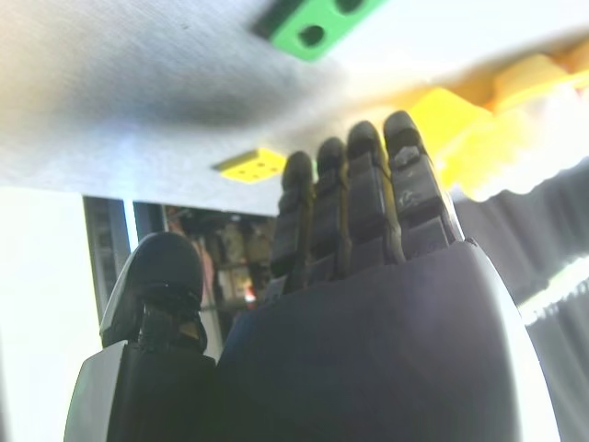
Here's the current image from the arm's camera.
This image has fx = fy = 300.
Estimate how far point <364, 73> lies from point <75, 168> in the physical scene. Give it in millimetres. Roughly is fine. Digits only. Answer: 191
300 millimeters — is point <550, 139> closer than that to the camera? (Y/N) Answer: Y
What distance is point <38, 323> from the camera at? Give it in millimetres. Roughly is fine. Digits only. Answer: 322
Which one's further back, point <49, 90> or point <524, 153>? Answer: point <524, 153>
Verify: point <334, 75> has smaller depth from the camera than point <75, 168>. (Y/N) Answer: Y
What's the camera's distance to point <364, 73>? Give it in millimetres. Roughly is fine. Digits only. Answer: 165
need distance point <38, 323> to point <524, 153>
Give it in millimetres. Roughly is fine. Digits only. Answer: 477
